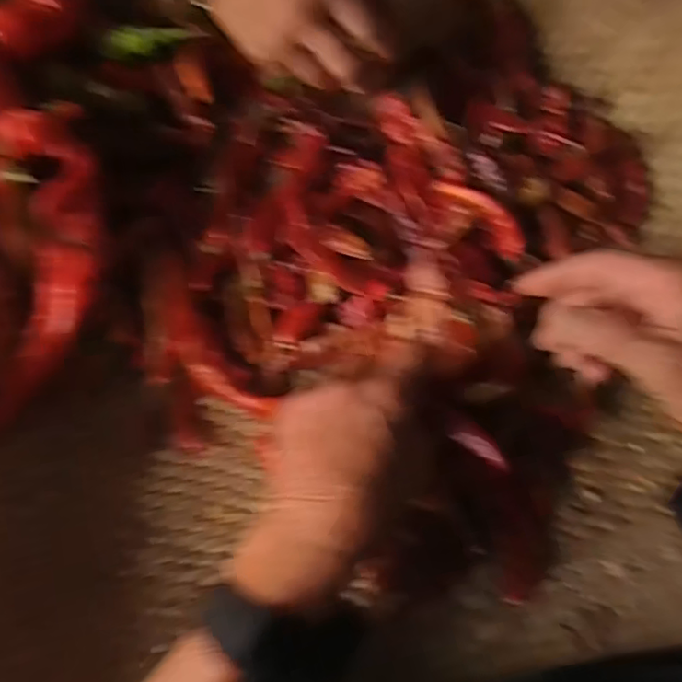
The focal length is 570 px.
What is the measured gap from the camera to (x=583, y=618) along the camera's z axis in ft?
1.045

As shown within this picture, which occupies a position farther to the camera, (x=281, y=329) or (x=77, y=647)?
(x=281, y=329)

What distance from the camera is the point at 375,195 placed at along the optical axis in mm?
407

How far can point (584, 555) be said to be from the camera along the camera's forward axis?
0.336 meters

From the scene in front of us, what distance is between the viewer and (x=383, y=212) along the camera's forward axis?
0.404m

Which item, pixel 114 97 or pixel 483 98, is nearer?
pixel 114 97

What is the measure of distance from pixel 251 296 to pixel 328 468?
0.478 feet

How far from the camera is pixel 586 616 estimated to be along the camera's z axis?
0.319m

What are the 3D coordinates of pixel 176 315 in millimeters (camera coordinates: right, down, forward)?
(-106, -16, 371)

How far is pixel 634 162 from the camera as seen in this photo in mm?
414

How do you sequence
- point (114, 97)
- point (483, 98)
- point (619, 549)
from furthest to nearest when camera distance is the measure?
point (483, 98) → point (114, 97) → point (619, 549)

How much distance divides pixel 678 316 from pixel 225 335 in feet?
0.853

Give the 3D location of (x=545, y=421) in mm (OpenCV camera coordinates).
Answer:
(129, 51, 357)

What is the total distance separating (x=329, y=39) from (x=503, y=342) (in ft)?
0.714

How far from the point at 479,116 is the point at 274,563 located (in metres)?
0.347

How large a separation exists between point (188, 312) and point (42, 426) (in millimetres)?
108

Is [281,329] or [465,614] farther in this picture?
[281,329]

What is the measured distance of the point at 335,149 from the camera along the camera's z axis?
421 mm

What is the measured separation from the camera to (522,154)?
41.5cm

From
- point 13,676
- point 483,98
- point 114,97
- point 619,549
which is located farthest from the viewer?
point 483,98

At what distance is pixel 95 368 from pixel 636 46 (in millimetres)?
455

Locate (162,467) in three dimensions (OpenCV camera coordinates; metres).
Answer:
(-0.113, 0.080, 0.363)

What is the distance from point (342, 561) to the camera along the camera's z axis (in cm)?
25.1
